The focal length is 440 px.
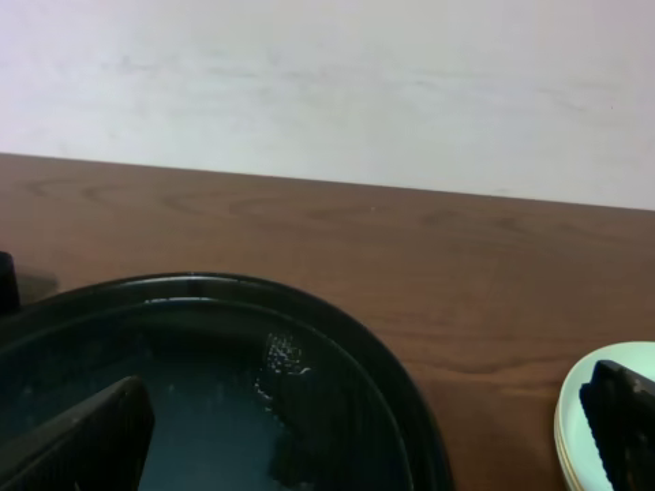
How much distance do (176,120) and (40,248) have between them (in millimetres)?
262

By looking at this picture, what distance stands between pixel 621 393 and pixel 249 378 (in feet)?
0.83

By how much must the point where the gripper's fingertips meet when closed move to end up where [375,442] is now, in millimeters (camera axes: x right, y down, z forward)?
(23, 81, 163)

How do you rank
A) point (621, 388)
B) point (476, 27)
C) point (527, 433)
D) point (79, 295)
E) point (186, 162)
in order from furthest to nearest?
point (186, 162), point (476, 27), point (79, 295), point (527, 433), point (621, 388)

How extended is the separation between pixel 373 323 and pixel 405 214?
19.5 centimetres

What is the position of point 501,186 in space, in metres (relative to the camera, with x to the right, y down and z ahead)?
(0.240, -0.082, 0.593)

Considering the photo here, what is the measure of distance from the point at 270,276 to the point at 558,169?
41.1cm

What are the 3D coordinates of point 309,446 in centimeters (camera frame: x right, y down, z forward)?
(-1.0, 11.7, 25.8)

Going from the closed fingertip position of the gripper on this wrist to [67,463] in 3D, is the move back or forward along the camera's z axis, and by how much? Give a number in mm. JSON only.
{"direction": "back", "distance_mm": 22}

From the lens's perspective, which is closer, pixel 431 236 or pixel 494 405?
pixel 494 405

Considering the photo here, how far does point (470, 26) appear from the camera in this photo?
1.667 ft

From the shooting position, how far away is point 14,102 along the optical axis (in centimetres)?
67.9

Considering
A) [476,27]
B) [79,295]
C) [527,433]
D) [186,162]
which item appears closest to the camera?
[527,433]

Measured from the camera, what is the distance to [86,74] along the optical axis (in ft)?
2.07

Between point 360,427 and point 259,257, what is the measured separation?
22.4 cm

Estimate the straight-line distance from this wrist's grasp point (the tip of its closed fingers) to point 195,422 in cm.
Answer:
21.3

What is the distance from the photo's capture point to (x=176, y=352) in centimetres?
32.4

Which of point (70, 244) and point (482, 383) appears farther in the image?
point (70, 244)

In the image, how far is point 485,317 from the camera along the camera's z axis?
1.193 ft

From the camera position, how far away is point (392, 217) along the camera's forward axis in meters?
0.51

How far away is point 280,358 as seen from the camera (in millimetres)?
315

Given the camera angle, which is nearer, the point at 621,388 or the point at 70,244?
the point at 621,388

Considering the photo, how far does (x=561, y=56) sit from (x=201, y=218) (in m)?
0.46

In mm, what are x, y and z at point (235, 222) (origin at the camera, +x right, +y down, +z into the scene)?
(-103, -26, 509)

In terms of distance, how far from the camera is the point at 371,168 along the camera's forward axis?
2.028 feet

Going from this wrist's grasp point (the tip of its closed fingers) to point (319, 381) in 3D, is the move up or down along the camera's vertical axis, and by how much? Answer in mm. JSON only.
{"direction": "down", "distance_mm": 56}

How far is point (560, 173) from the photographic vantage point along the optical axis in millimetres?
570
